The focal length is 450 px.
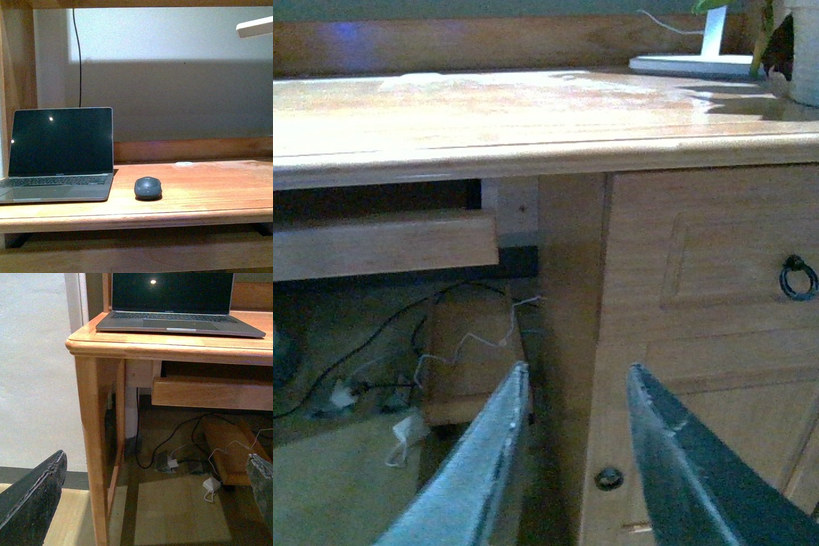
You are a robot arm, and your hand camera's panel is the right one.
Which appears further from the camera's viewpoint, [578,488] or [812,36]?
[578,488]

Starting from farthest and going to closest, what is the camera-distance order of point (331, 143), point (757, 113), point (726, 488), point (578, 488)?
point (578, 488) → point (757, 113) → point (331, 143) → point (726, 488)

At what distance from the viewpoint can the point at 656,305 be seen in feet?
1.527

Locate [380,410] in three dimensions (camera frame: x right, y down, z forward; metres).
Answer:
(-0.417, 0.345, 1.124)

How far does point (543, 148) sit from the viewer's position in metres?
0.364

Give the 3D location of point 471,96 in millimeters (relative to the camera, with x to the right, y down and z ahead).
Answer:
(-92, -217, 558)

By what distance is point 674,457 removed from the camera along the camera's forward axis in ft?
0.243

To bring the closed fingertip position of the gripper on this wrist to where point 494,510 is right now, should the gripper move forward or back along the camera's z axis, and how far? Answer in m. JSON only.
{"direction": "back", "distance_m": 0.037}

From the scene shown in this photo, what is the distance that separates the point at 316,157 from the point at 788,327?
50.2 centimetres

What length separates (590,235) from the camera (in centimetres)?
46.4

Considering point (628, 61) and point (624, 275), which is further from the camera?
point (628, 61)

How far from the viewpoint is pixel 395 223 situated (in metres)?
0.369

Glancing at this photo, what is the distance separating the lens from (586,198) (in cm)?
46.4

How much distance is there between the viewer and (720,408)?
0.569 metres

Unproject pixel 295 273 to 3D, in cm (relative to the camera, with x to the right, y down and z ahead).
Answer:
(-20.9, 0.0, 37.1)

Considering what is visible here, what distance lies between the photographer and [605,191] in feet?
1.309

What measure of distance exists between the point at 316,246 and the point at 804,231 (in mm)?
444

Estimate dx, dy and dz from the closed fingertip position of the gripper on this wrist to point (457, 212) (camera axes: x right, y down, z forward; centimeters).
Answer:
(-8.1, -7.5, 28.2)

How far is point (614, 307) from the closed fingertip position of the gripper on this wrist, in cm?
36.6

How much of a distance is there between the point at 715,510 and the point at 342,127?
0.456 metres

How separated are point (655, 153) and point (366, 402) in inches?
40.92

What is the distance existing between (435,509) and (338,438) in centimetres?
115.2

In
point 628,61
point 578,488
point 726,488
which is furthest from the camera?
point 628,61

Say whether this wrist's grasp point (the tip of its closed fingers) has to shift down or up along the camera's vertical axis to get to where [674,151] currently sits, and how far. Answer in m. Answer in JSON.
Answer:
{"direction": "up", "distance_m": 0.124}

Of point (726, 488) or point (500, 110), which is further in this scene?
point (500, 110)

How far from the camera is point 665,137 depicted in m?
0.386

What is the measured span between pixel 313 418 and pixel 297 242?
91.8cm
